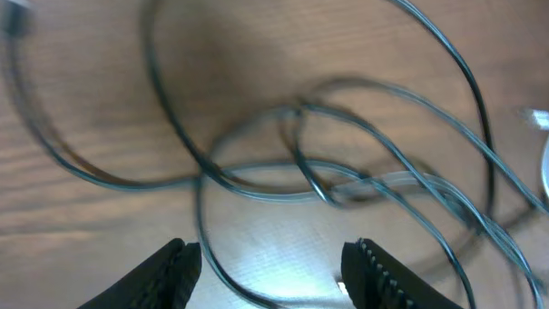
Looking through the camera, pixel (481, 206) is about 23.3 centimetres away.
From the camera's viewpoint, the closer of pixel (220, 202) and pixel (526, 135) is pixel (220, 202).
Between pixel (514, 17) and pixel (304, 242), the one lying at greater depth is pixel (514, 17).
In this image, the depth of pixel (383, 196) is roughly 22.2 centimetres.
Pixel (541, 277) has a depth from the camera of 23.6 centimetres.
